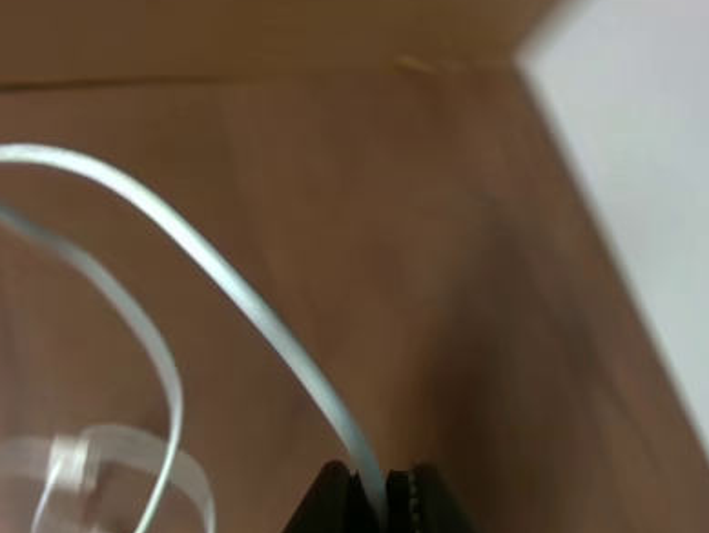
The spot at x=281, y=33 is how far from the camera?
around 50.0 cm
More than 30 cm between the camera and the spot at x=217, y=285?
yes
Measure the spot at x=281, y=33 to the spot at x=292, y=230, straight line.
around 16.4 cm
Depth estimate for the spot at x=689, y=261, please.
around 54.6 cm
